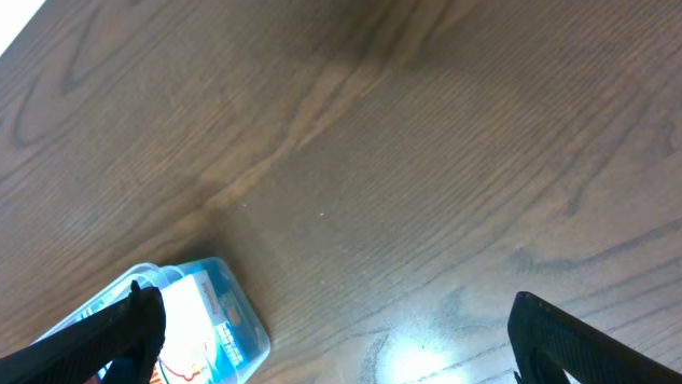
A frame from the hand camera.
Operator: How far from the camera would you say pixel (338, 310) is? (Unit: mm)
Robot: 319 millimeters
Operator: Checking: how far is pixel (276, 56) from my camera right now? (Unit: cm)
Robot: 33.0 centimeters
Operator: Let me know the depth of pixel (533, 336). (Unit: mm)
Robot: 85 millimeters
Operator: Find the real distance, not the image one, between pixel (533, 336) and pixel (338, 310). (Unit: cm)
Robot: 25.0 centimeters
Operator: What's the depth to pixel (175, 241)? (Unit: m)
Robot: 0.365 meters
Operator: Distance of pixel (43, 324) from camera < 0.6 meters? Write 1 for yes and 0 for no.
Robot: 1
